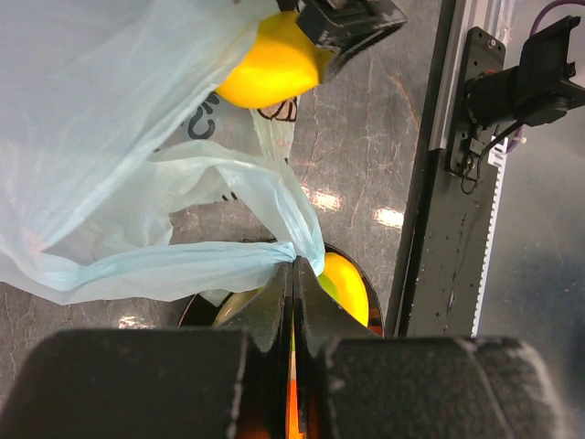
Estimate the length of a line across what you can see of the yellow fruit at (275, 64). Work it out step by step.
True span ≈ 5.5 cm
Edges: (251, 49), (310, 88)
Span in the image = sqrt((310 - 251)^2 + (88 - 49)^2) = 71 px
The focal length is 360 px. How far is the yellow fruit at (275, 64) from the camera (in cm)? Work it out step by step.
Depth = focal length * true span / span in the image = 360 * 5.5 / 71 = 27.9 cm
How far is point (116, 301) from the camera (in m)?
0.30
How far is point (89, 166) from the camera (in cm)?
27.4
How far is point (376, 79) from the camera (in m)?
0.41
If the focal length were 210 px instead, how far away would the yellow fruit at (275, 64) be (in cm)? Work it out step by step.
Depth = focal length * true span / span in the image = 210 * 5.5 / 71 = 16.3 cm
